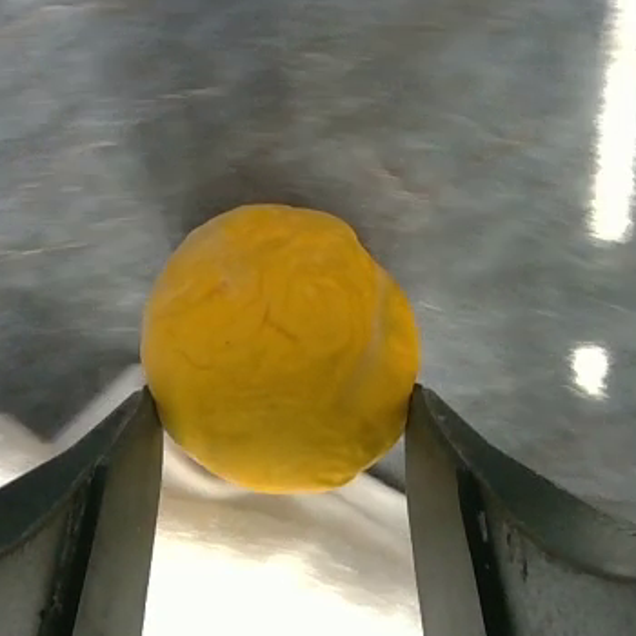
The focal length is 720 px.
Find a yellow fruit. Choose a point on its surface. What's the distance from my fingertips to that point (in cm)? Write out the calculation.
Where the fingertips would meet: at (285, 404), depth ~ 14.9 cm
Yellow fruit: at (280, 353), depth ~ 13.0 cm
Ahead = object depth - fingertip depth = 13.0 - 14.9 = -1.9 cm
Right of the fingertips ~ -0.1 cm
Down from the fingertips ~ -1.2 cm
Distance = sqrt(ahead**2 + right**2 + down**2) = sqrt((-1.9)**2 + (-0.1)**2 + (-1.2)**2) = 2.2 cm
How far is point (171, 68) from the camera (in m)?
0.152
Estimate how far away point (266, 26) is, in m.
0.146
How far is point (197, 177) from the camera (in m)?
0.167
